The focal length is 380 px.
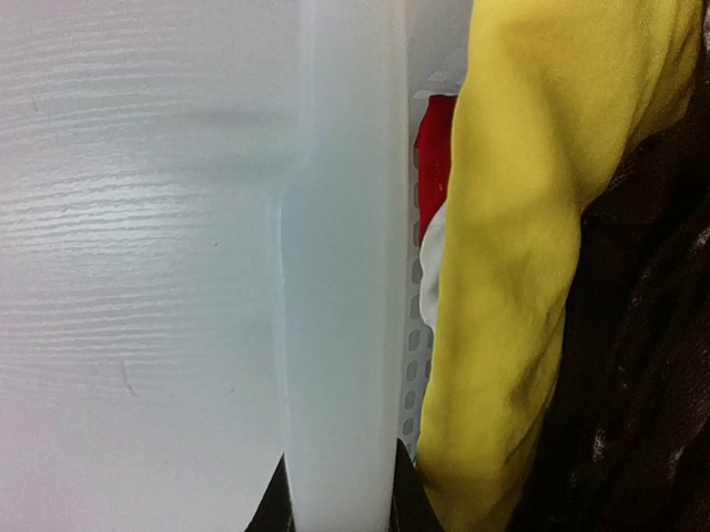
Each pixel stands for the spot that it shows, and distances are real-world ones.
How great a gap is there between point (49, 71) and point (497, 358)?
0.596 feet

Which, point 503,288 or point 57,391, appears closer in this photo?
point 503,288

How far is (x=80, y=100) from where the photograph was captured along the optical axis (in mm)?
114

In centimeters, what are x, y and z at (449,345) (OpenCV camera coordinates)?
(2.0, 1.5, 7.1)

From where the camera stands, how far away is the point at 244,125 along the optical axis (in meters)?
0.13

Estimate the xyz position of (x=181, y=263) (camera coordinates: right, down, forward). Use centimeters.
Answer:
(-6.4, -0.1, 13.8)

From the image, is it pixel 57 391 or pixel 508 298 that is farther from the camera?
pixel 57 391

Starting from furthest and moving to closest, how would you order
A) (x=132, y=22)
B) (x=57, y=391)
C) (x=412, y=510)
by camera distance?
(x=57, y=391)
(x=132, y=22)
(x=412, y=510)

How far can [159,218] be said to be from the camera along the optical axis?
13.3 cm

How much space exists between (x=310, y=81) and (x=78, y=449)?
0.20 metres

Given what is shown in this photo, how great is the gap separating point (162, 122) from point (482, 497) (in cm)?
15.7

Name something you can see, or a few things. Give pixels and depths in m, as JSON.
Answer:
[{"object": "white basket", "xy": [344, 277], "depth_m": 0.057}]

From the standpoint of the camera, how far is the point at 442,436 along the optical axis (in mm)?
74

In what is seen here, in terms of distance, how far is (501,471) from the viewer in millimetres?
74

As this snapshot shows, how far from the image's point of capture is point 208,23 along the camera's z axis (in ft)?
0.39

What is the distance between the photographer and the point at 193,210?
0.444ft

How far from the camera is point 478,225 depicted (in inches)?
2.61

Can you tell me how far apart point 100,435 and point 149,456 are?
0.03m
